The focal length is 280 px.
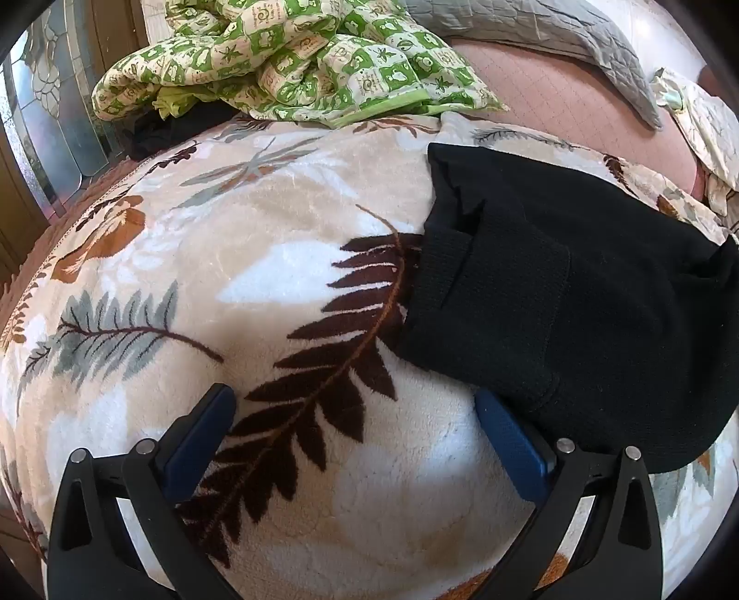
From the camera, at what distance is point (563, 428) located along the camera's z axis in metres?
0.07

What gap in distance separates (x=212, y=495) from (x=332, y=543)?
4.7cm

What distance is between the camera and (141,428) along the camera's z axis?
8.9cm

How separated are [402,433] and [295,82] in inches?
16.24

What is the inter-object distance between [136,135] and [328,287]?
51.6 cm

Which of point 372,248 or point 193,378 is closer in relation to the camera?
point 193,378

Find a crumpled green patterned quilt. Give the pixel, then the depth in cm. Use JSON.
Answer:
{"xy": [287, 69], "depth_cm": 27.7}

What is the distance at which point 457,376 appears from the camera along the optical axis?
101mm

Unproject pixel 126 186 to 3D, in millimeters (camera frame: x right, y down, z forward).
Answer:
(-323, -164, 280)

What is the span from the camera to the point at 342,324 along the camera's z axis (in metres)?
0.12

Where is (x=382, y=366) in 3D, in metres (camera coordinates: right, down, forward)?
(0.011, 0.026, 0.113)

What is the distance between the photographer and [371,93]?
0.27m

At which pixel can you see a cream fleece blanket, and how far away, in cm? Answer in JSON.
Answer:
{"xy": [259, 258], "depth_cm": 13.5}

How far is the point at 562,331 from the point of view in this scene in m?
0.10

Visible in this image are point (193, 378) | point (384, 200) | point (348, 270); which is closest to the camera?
point (193, 378)

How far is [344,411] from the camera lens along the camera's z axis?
101 mm

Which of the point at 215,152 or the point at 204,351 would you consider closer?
the point at 204,351

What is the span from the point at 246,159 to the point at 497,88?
41.7cm

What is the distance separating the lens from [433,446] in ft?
0.30
